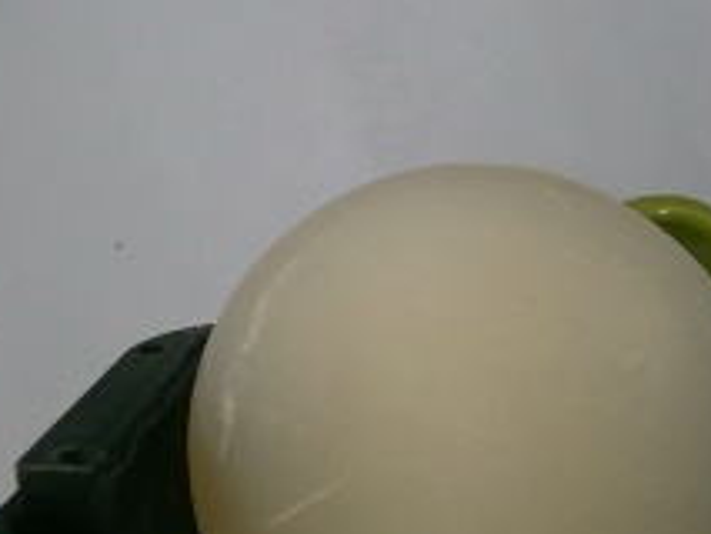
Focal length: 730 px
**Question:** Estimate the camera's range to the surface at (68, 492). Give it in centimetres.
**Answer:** Along the camera's viewing axis, the surface at (68, 492) is 6.4 centimetres out.

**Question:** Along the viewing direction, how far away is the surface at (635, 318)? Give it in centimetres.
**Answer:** In camera coordinates, the surface at (635, 318) has a depth of 7.3 centimetres.

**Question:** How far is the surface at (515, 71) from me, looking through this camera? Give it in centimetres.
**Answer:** The distance from the camera to the surface at (515, 71) is 21.8 centimetres.

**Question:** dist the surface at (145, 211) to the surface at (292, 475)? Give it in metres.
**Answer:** The distance separating the surface at (145, 211) and the surface at (292, 475) is roughly 0.156 metres.

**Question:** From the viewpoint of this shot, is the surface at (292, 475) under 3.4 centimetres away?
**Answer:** no

